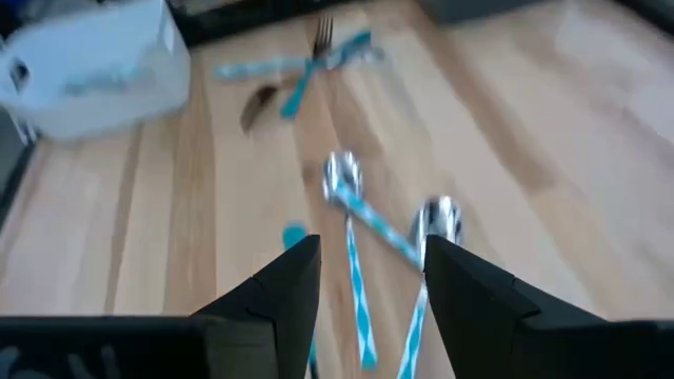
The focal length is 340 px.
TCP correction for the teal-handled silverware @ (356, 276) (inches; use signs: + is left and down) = [0.0, 3.8]
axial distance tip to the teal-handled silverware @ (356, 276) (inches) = 4.9
